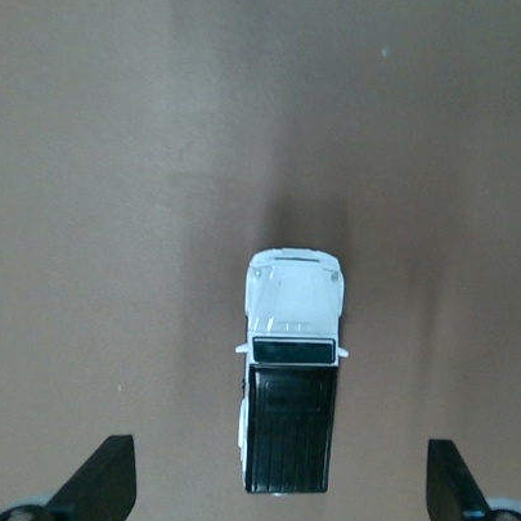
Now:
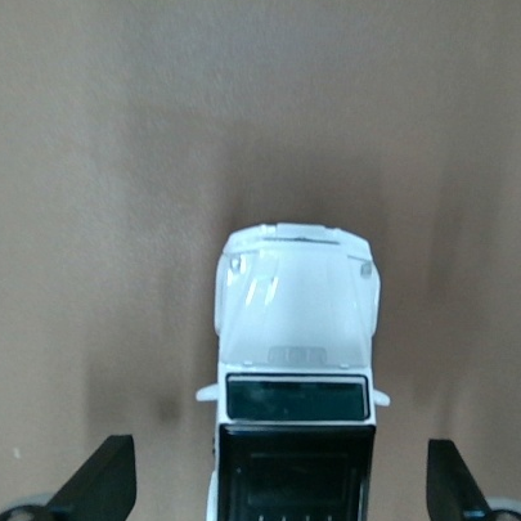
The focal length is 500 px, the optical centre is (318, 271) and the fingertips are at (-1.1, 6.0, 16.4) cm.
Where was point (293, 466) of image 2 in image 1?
[291, 389]
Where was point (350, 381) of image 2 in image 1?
[324, 342]
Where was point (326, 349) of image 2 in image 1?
[310, 323]
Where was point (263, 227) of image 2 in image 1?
[273, 250]
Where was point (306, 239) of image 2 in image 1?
[299, 258]
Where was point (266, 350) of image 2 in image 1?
[275, 324]
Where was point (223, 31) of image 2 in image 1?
[250, 129]
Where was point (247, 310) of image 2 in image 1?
[264, 301]
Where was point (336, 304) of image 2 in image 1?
[316, 297]
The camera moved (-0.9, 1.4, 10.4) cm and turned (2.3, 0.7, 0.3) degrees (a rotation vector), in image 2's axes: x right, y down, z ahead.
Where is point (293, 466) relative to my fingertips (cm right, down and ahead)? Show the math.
Match in image 1: (291, 389)
Lens distortion: small
Without the rotation = (291, 389) rotated by (-2.3, -0.7, -0.3) degrees = (285, 411)
Parallax in y = 411 - 466 = -55 px
Pixels from centre = 411 - 271 = 140 px
Depth = (focal length × move down - pixels from centre × move ahead) / parallax = (500 × 1.4 - 140 × 10.4) / (-55) = (700 - 1456) / (-55) = -756 / (-55) = 13.7 cm
Right of the camera = (x - centre x) × depth / focal length = (293 - 318) × 13.7 / 500 = -0.7 cm
Down from the camera = (y - centre y) × depth / focal length = (466 - 271) × 13.7 / 500 = 5.3 cm
Offset = (right, down, depth) - fingertips = (-0.7, 5.3, 13.7) - (-1.1, 6.0, 16.4) = (0.4, -0.7, -2.7) cm
Is that point where the fingertips would close? maybe
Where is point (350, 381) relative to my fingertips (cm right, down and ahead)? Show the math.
Match in image 1: (324, 342)
Lens distortion: small
Without the rotation = (324, 342) rotated by (-2.3, -0.7, -0.3) degrees = (318, 363)
Parallax in x = 318 - 350 = -32 px
Pixels from centre = 318 - 318 = 0 px
Depth = (focal length × move right - pixels from centre × move ahead) / parallax = (500 × (-0.9) - 0 × 10.4) / (-32) = (-450 - 0) / (-32) = -450 / (-32) = 14.1 cm
Right of the camera = (x - centre x) × depth / focal length = (350 - 318) × 14.1 / 500 = 0.9 cm
Down from the camera = (y - centre y) × depth / focal length = (381 - 271) × 14.1 / 500 = 3.1 cm
Offset = (right, down, depth) - fingertips = (0.9, 3.1, 14.1) - (-1.1, 6.0, 16.4) = (2.0, -2.9, -2.3) cm
Is that point where the fingertips would close? no
